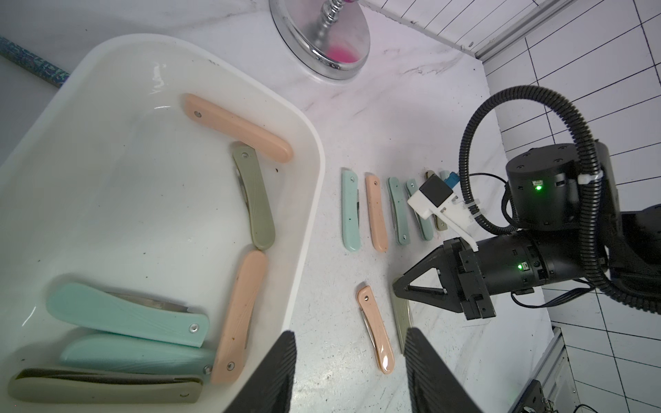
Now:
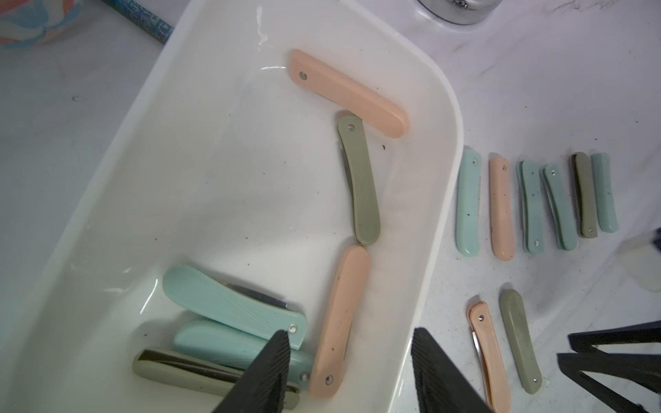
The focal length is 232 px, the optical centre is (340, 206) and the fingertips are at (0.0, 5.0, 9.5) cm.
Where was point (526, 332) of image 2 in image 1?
[404, 305]
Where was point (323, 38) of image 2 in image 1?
[210, 88]
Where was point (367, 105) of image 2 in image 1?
[256, 138]
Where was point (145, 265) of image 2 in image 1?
[23, 287]
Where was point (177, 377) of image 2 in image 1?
[66, 389]
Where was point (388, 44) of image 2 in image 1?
[263, 96]
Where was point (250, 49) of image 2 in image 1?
[145, 92]
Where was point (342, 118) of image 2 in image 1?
[237, 147]
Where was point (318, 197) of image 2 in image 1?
[217, 213]
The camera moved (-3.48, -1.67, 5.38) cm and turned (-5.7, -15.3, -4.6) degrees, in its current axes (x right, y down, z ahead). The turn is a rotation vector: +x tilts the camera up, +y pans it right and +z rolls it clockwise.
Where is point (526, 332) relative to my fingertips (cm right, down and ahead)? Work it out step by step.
Match in image 1: (404, 305)
Lens distortion: small
Corrected for the turn = (404, 305) rotated by (5.7, 15.3, 4.6) degrees = (465, 296)
Shift in x = 465 - 526 = -61 px
Pixels from centre = 465 - 340 = 125 px
Depth = (focal length · move right - pixels from centre · move ahead) / shift = (232 · (-3.48) - 125 · 5.38) / (-61) = (-807.36 - 672.5) / (-61) = -1479.86 / (-61) = 24.3 cm
Right of the camera ≈ 19.4 cm
Down from the camera ≈ 12.4 cm
Offset = (right, down, depth) - fingertips = (19.4, 12.4, 24.3) - (0.0, 5.0, 9.5) = (19.4, 7.4, 14.8) cm
Is that point where the fingertips would close? no
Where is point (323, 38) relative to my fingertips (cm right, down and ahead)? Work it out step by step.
Match in image 1: (210, 88)
Lens distortion: small
Corrected for the turn = (210, 88) rotated by (5.7, 15.3, 4.6) degrees = (287, 64)
Shift in x = 287 - 323 = -36 px
Pixels from centre = 287 - 340 = -53 px
Depth = (focal length · move right - pixels from centre · move ahead) / shift = (232 · (-3.48) - (-53) · 5.38) / (-36) = (-807.36 - (-285.14)) / (-36) = -522.22 / (-36) = 14.5 cm
Right of the camera ≈ -1.1 cm
Down from the camera ≈ -9.9 cm
Offset = (right, down, depth) - fingertips = (-1.1, -9.9, 14.5) - (0.0, 5.0, 9.5) = (-1.1, -14.9, 5.0) cm
Is that point where the fingertips would close? no
